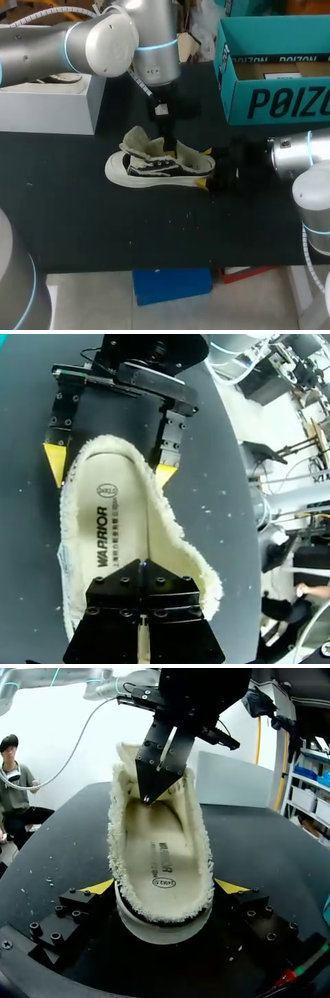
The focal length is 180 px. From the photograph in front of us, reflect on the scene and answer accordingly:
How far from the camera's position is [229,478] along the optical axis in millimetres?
262

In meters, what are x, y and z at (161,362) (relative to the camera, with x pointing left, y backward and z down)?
(-0.001, -0.114, -0.107)

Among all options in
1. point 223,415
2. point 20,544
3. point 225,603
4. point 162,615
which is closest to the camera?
point 162,615

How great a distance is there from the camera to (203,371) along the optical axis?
305 millimetres

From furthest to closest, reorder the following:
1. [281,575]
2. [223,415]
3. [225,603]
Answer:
[281,575], [223,415], [225,603]

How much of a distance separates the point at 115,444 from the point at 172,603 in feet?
0.41

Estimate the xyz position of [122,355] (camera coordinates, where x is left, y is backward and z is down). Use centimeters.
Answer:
(2.9, -10.5, -11.1)

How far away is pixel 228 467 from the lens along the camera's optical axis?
266 millimetres

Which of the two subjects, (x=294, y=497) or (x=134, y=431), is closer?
(x=134, y=431)

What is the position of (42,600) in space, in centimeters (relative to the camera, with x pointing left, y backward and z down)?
(11.2, -12.4, 9.9)

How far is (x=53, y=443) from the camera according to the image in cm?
11.7

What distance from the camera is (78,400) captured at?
119 mm

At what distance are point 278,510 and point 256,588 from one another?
79.3cm

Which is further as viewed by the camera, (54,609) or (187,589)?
(54,609)

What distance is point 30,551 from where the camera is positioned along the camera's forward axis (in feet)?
0.42

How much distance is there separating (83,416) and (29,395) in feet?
0.26

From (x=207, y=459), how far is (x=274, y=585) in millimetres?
1722

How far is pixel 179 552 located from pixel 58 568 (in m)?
0.12

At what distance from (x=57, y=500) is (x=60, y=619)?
11.9cm

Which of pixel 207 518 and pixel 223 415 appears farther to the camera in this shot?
pixel 223 415

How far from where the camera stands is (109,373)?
0.408ft

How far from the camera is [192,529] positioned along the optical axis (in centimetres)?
21.3

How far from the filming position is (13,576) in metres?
0.12
